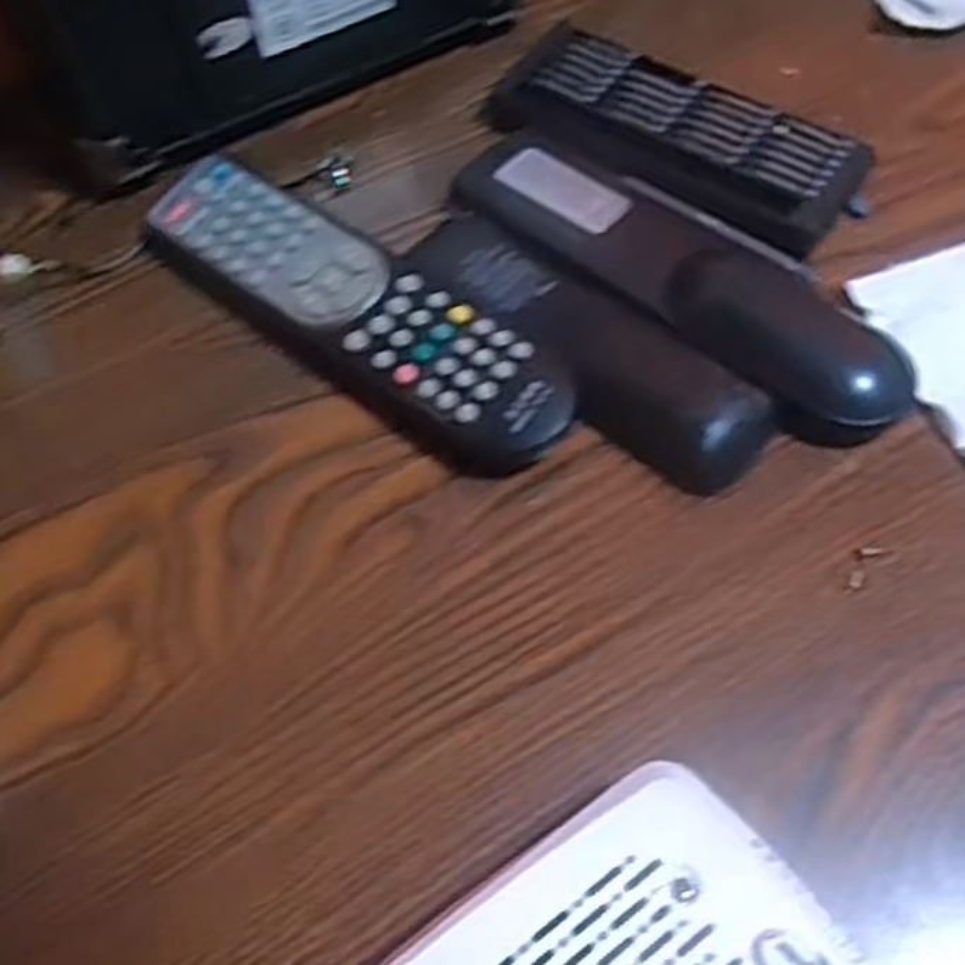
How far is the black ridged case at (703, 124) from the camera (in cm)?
43.4
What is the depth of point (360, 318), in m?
0.373
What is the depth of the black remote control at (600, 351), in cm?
38.0
